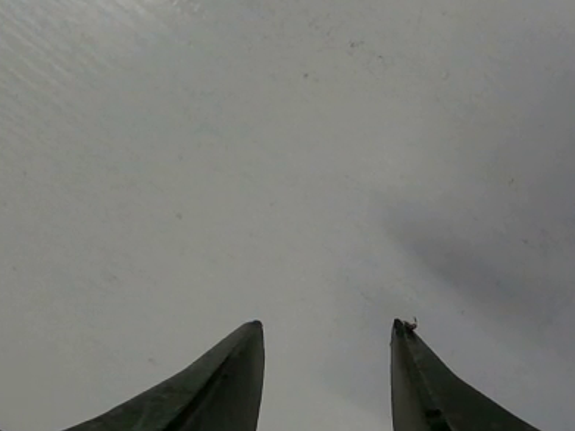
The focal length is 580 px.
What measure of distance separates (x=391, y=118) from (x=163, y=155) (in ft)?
0.260

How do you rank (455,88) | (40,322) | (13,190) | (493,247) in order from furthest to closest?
(40,322)
(13,190)
(493,247)
(455,88)

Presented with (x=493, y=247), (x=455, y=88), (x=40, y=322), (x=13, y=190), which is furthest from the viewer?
(x=40, y=322)

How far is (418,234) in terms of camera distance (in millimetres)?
205

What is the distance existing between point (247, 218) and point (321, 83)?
5.6cm

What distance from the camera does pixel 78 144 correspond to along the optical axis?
0.211 m

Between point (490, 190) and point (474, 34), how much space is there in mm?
52

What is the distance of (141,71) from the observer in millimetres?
195

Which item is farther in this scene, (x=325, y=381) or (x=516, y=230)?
(x=325, y=381)

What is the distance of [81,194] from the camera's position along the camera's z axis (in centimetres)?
22.0

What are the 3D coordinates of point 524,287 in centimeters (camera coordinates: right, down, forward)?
(8.9, 2.7, 20.8)

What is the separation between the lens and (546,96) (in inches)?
6.95

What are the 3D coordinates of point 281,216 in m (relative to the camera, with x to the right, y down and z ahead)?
(-0.002, 0.001, 0.210)

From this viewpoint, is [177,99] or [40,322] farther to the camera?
[40,322]

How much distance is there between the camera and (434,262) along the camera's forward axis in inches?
8.22

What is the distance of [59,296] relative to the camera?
0.799 ft

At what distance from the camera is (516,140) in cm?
18.4

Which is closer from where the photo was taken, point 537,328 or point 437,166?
point 437,166

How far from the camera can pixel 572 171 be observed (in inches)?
7.30

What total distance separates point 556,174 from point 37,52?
0.570 ft

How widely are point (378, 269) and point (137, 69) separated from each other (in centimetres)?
10.7

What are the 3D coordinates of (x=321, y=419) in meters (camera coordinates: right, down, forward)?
(0.015, 0.092, 0.253)

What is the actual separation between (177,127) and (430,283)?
10.6 cm
